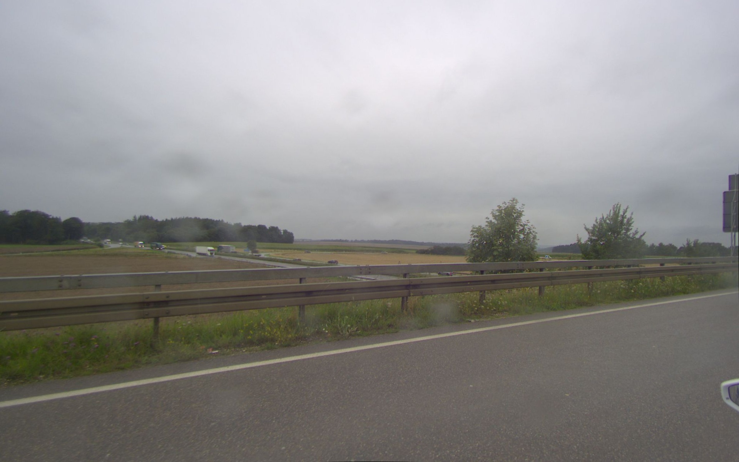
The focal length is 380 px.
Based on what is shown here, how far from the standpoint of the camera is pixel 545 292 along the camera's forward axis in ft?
30.0

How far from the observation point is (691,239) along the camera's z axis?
1156 inches

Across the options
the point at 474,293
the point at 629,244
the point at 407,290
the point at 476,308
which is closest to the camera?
the point at 407,290

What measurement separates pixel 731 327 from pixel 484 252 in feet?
32.0

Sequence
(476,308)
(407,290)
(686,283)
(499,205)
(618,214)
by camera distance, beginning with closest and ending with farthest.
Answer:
(407,290) < (476,308) < (686,283) < (499,205) < (618,214)

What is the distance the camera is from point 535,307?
782cm

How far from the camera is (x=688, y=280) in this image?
1224 centimetres

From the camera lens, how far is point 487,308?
25.3 feet

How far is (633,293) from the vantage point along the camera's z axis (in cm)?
983

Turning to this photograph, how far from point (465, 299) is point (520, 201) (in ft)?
32.9

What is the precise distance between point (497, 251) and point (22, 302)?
13983mm

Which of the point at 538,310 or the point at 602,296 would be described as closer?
the point at 538,310

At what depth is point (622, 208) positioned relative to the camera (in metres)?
26.8

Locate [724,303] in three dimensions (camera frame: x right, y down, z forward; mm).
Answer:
(8192, 1563, 8800)

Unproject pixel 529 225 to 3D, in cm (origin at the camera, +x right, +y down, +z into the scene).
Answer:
(674, -33, 1630)

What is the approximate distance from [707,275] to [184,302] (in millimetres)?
53570

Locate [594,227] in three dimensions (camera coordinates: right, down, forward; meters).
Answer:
(16.33, -0.46, 27.80)

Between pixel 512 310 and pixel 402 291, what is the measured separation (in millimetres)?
2579

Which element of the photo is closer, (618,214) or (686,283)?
(686,283)

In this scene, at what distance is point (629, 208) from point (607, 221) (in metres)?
1.55

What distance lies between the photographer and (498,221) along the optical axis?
15596mm

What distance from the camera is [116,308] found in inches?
1839

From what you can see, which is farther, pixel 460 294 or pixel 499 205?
pixel 499 205
